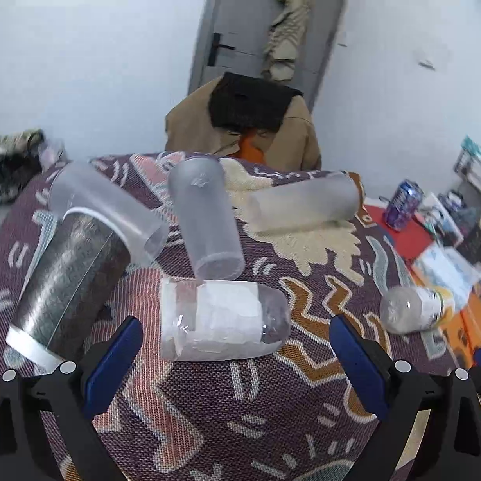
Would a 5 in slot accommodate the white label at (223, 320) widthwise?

Yes

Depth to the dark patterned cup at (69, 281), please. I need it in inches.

6.1

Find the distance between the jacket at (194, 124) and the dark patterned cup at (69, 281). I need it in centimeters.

83.5

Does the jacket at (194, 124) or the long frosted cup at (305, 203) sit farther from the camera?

jacket

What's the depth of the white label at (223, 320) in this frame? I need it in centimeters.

16.9

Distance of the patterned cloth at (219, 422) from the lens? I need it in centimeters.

16.4

